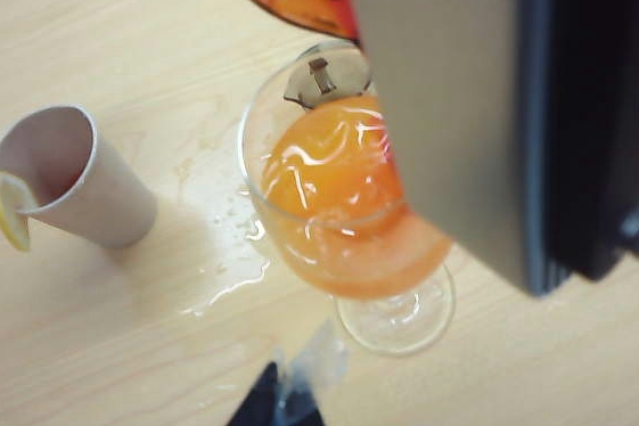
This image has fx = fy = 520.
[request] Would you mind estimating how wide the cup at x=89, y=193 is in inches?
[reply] 2.4
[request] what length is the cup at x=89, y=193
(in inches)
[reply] 4.3
